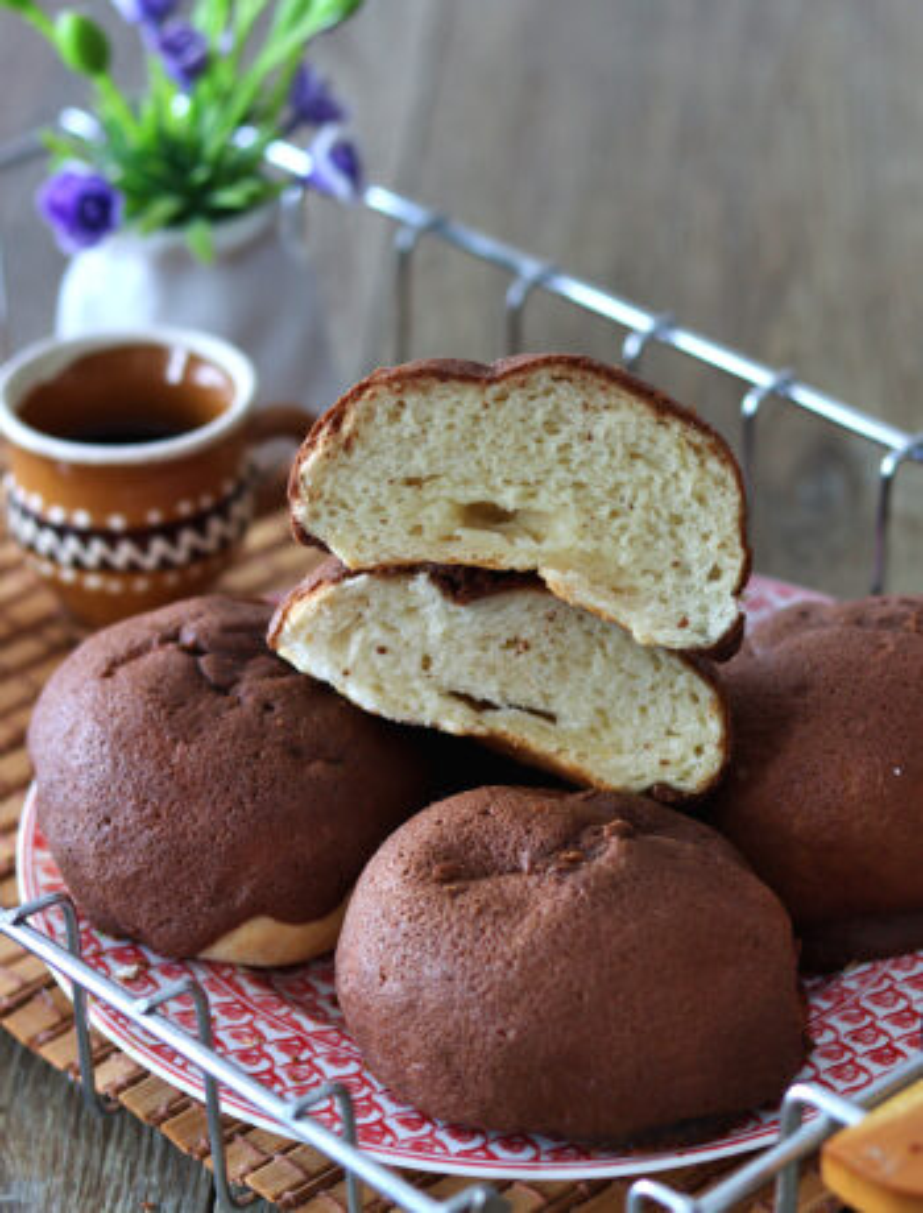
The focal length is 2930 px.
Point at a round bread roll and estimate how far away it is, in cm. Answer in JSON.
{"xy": [570, 966], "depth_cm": 55.8}
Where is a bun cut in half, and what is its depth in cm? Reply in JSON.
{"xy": [507, 676], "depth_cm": 61.4}
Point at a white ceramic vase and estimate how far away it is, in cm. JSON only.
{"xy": [214, 299], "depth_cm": 82.9}
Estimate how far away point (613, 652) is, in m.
0.610
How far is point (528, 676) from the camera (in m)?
0.614
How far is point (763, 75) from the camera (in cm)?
114.3
